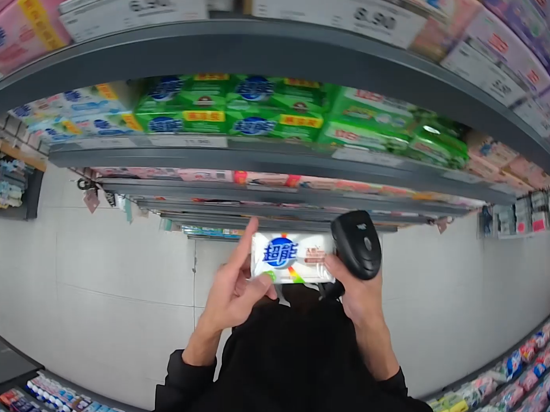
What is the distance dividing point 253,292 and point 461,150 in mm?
356

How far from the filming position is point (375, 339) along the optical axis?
0.314m

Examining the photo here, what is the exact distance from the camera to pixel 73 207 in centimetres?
142.6

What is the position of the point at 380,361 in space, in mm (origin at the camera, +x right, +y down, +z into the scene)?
(183, 257, 318)

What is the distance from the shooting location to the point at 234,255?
0.307 m

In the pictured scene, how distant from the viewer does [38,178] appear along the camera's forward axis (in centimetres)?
137.6

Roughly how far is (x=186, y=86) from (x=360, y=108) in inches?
7.58

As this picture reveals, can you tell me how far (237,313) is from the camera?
27.8cm

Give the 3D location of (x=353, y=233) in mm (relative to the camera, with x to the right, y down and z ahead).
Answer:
(100, 34, 298)

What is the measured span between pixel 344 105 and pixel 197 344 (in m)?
0.368

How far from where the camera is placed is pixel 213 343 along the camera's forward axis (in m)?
0.319

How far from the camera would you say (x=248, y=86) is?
0.249 meters

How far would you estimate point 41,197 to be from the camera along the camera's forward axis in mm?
1467

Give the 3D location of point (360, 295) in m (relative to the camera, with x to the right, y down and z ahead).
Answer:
(0.116, 0.119, 0.296)

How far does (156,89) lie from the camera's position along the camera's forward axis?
23.8 centimetres
